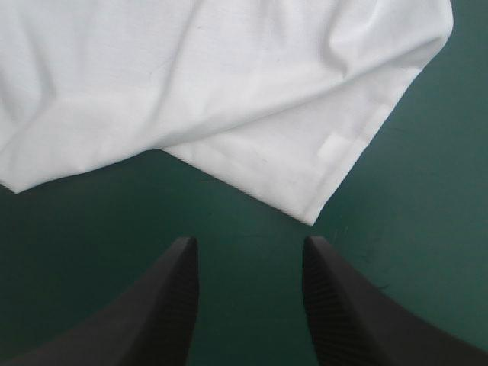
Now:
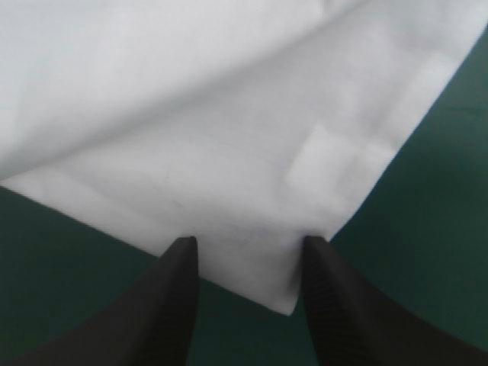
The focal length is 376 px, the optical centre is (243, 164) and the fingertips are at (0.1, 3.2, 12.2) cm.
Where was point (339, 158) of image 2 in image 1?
[342, 145]
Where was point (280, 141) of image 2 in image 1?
[316, 136]
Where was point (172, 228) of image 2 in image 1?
[260, 173]
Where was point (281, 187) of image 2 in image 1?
[315, 157]
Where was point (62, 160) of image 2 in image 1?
[208, 137]
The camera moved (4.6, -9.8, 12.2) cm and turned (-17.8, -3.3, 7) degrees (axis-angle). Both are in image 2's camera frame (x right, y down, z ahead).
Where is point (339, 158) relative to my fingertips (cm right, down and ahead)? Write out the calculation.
In image 1: (342, 145)
Lens distortion: small
Without the rotation = (342, 145) rotated by (17.8, 3.3, -7) degrees = (363, 6)
Disparity in y = 6 − 158 = -152 px
Pixels from centre = 6 − 164 = -158 px
Depth = (focal length × move down − pixels from centre × move ahead) ÷ disparity = (376 × (-9.8) − (-158) × 12.2) ÷ (-152) = (-3684.8 − (-1927.6)) ÷ (-152) = -1757.2 ÷ (-152) = 11.6 cm
Right of the camera = (x − centre x) × depth ÷ focal length = (339 − 243) × 11.6 ÷ 376 = 3.0 cm
Down from the camera = (y − centre y) × depth ÷ focal length = (158 − 164) × 11.6 ÷ 376 = -0.2 cm
Offset = (right, down, depth) − fingertips = (3.0, -0.2, 11.6) − (0.1, 3.2, 12.2) = (2.9, -3.4, -0.6) cm
Would closing now pinch that exact spot? no
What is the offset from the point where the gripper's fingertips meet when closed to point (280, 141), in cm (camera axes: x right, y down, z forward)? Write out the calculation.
In image 1: (316, 136)
Lens distortion: small
Without the rotation = (316, 136) rotated by (17.8, 3.3, -7) degrees = (334, -1)
Disparity in y = -1 − 141 = -142 px
Pixels from centre = -1 − 164 = -165 px
Depth = (focal length × move down − pixels from centre × move ahead) ÷ disparity = (376 × (-9.8) − (-165) × 12.2) ÷ (-142) = (-3684.8 − (-2013)) ÷ (-142) = -1671.8 ÷ (-142) = 11.8 cm
Right of the camera = (x − centre x) × depth ÷ focal length = (280 − 243) × 11.8 ÷ 376 = 1.2 cm
Down from the camera = (y − centre y) × depth ÷ focal length = (141 − 164) × 11.8 ÷ 376 = -0.7 cm
Offset = (right, down, depth) − fingertips = (1.2, -0.7, 11.8) − (0.1, 3.2, 12.2) = (1.1, -3.9, -0.4) cm
Would closing now pinch that exact spot? no
